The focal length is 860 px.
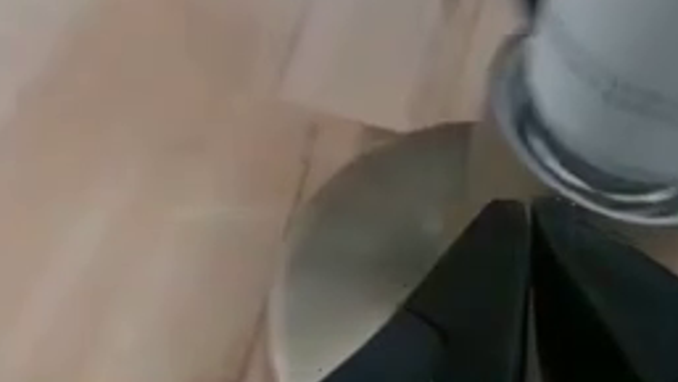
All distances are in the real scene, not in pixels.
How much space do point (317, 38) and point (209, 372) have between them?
0.315 feet

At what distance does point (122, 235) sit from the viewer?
0.194 metres

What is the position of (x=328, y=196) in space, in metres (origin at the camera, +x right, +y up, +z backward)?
(-0.002, -0.001, -0.196)

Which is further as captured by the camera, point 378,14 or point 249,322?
point 378,14

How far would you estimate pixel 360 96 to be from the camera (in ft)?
0.726

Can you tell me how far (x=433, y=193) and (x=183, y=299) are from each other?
2.32 inches

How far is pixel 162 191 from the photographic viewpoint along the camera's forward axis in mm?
201

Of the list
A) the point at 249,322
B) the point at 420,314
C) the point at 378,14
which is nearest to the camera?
the point at 420,314

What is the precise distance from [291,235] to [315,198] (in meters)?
0.011

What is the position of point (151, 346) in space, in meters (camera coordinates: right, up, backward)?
(-0.036, -0.030, -0.180)

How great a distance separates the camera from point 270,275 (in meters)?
0.191

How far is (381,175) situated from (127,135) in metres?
0.060

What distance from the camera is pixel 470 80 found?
0.746 feet

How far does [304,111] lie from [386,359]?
0.507ft

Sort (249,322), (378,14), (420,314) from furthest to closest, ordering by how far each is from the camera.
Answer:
(378,14), (249,322), (420,314)

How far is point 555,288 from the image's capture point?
0.286ft

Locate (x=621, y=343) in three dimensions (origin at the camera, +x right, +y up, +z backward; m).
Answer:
(0.023, -0.012, -0.068)

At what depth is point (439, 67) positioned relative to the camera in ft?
0.753

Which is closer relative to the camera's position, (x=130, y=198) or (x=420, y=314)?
(x=420, y=314)

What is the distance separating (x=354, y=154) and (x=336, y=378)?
5.80 inches

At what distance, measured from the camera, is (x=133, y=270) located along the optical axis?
18.9 cm

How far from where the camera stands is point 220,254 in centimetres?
19.3
